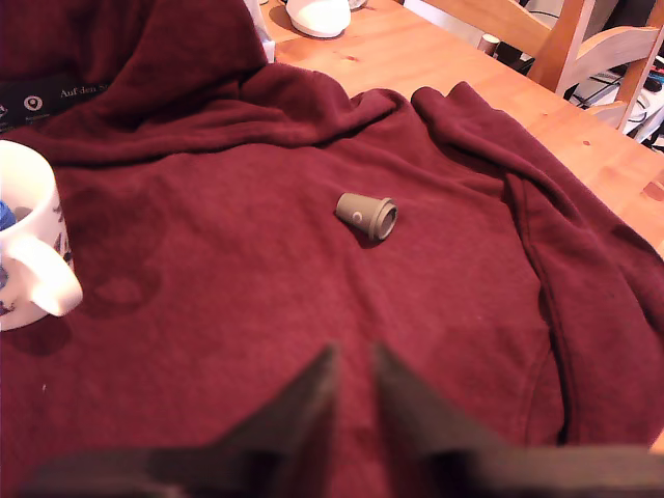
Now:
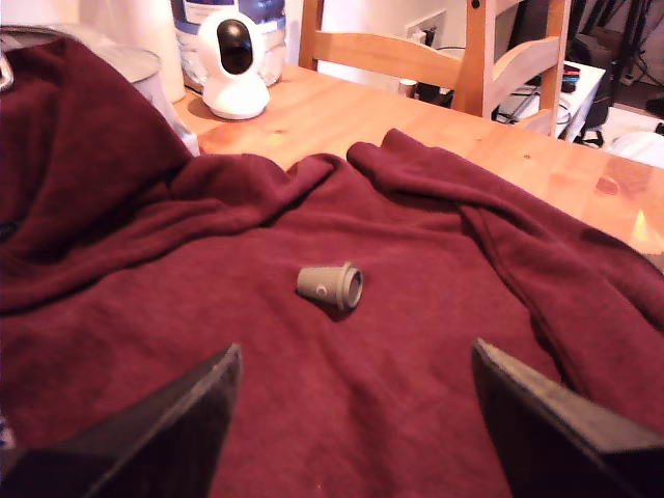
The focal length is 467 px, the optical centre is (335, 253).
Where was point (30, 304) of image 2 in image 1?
[101, 162]
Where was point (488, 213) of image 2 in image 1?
[531, 186]
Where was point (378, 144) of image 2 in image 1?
[444, 94]
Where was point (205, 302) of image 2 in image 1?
[252, 201]
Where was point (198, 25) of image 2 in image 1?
out of view
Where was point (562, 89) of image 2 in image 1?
[645, 86]
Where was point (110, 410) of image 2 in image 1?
[157, 268]
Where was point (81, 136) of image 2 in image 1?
[175, 18]
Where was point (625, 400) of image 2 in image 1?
[601, 378]
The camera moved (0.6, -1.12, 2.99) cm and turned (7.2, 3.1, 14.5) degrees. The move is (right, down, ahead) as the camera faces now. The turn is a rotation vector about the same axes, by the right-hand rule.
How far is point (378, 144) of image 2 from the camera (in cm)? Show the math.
In image 1: (444, 94)
Lens distortion: small
With the camera's turn undone = (444, 94) rotated by (-7.2, -3.1, -14.5) degrees = (380, 140)
Parallax in y = 140 − 144 = -4 px, too small to triangulate
Estimated depth ≈ 56.2 cm
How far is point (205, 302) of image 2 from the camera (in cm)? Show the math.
In image 1: (252, 201)
Lens distortion: small
With the camera's turn undone = (252, 201) rotated by (-7.2, -3.1, -14.5) degrees = (223, 285)
Parallax in x = 223 − 205 = 18 px
Pixels from centre = 223 − 335 = -112 px
Depth = (focal length × move right − pixels from centre × move ahead) ÷ parallax = (467 × 0.6 − (-112) × 2.99) ÷ 18 = (280.2 − (-334.88)) ÷ 18 = 615.08 ÷ 18 = 34.2 cm
